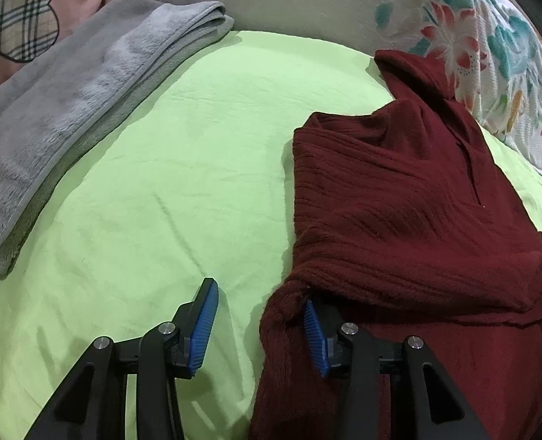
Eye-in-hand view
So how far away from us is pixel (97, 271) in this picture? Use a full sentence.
Judging by eye, pixel (97, 271) is 11.3 cm from the camera.

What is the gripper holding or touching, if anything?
The dark red garment, with the right gripper finger

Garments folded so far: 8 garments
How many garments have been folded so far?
8 garments

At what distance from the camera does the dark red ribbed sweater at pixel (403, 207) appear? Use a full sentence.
The distance between the lens and the dark red ribbed sweater at pixel (403, 207) is 12.8 cm.

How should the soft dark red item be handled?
Grip an edge gently and avoid snagging it

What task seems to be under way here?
Folding or arranging clothes

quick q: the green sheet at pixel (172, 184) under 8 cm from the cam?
no

